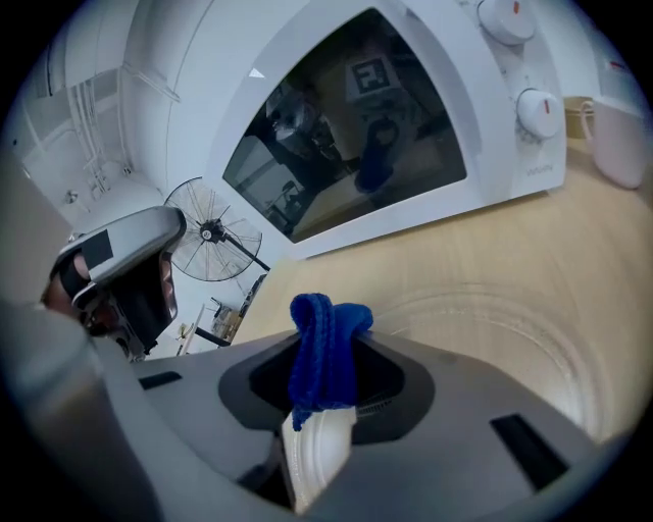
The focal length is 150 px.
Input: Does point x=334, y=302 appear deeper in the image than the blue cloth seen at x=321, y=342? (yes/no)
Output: yes
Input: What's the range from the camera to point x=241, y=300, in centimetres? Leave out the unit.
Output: 235
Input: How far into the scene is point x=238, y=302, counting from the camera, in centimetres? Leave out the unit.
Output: 232
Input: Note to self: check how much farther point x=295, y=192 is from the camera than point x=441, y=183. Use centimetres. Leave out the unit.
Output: 7
